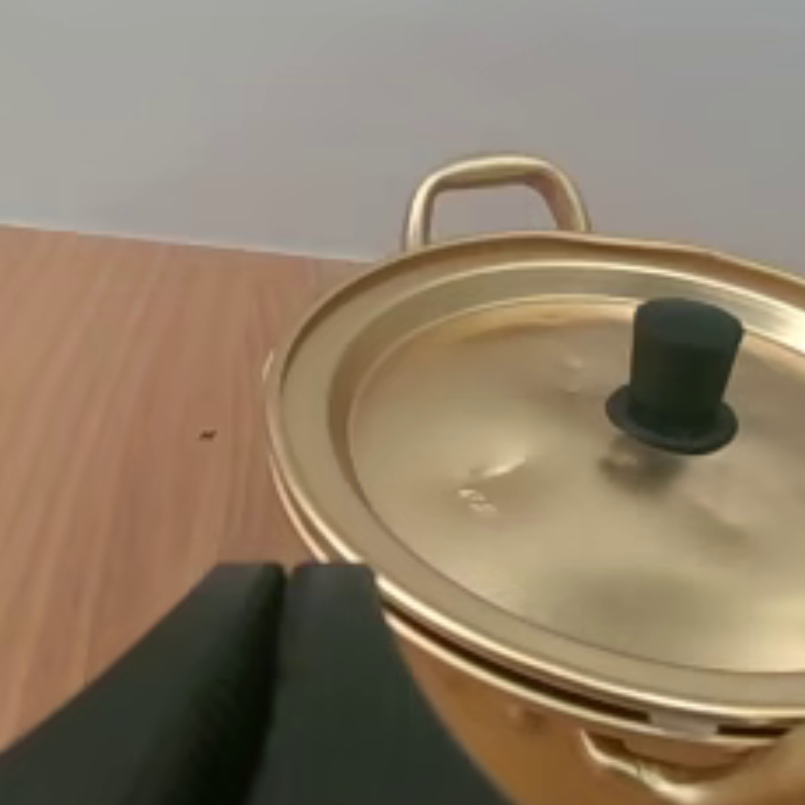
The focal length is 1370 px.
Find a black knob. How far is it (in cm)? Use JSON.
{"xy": [673, 407], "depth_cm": 27.9}
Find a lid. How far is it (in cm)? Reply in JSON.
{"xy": [649, 477], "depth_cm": 27.2}
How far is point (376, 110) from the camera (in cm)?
47.1
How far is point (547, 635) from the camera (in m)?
0.24
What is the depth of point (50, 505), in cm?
36.1
